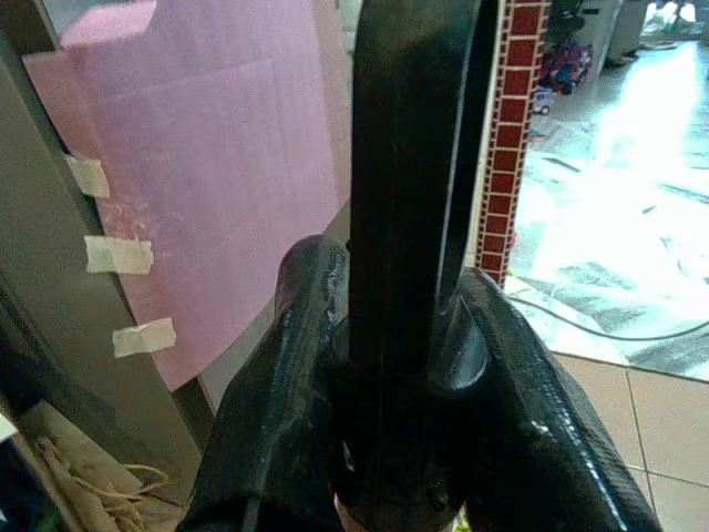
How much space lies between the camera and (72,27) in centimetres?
32.8

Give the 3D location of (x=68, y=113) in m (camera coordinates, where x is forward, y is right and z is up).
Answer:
(0.342, -0.218, 0.113)

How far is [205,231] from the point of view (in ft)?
1.596

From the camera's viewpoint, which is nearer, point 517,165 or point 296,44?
point 296,44

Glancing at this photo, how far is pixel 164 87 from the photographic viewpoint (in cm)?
40.9

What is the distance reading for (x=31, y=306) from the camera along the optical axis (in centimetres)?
54.2

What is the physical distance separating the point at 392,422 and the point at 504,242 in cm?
98.7

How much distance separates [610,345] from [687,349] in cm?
17.3

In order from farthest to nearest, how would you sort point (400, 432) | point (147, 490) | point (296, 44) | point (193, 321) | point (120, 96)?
point (147, 490), point (296, 44), point (193, 321), point (120, 96), point (400, 432)

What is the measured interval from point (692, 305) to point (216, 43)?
1.348 meters

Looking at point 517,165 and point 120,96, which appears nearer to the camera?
point 120,96

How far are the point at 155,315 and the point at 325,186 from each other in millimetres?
402

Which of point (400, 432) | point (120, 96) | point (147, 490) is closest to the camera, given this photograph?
point (400, 432)

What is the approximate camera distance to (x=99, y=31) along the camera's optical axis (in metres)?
0.343

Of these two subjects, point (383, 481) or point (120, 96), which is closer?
point (383, 481)

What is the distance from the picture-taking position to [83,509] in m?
0.718

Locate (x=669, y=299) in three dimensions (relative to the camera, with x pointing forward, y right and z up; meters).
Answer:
(1.250, 0.867, -0.101)

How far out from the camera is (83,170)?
37.0 centimetres

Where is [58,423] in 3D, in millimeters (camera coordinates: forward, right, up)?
(756, -499, -269)

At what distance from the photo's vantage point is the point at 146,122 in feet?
1.300

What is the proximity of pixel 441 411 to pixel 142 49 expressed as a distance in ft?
1.393

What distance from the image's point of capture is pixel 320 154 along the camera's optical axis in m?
0.743

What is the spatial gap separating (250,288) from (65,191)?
0.252 m
